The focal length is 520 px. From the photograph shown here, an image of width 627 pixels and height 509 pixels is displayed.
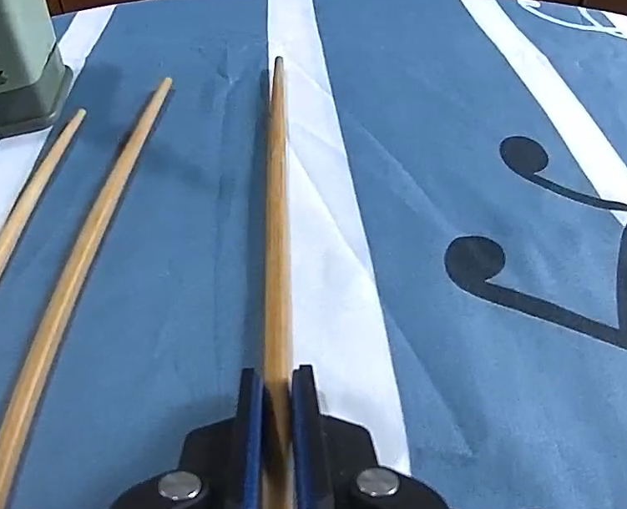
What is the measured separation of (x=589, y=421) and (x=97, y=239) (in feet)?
0.54

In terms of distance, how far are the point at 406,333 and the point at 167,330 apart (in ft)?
0.23

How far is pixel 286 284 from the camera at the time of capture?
0.15 metres

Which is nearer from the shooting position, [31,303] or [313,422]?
[313,422]

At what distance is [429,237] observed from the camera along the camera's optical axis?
0.17 meters

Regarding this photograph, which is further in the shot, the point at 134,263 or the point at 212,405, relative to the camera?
the point at 134,263

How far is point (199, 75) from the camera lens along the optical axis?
0.24 metres

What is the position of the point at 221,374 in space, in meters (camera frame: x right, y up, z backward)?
(-0.025, -0.032, -0.135)

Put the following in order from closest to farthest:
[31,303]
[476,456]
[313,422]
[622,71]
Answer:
[313,422], [476,456], [31,303], [622,71]

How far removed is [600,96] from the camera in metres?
0.24

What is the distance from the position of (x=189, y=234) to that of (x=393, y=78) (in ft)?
0.44

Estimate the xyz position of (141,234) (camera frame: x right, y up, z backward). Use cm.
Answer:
(-5.9, 0.7, -16.8)

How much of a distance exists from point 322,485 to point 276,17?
27.5 cm

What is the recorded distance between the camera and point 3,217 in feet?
0.57

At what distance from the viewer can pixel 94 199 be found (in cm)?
18.0

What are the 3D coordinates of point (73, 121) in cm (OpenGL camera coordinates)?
(-10.7, 6.0, -20.7)

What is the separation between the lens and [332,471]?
0.09m

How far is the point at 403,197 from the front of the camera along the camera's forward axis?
18.1 centimetres

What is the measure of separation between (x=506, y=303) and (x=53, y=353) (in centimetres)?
13.8

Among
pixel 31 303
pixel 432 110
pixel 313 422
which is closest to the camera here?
pixel 313 422

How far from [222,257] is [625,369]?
13.3cm

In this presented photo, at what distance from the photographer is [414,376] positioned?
135mm

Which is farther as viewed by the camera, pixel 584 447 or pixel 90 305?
pixel 90 305
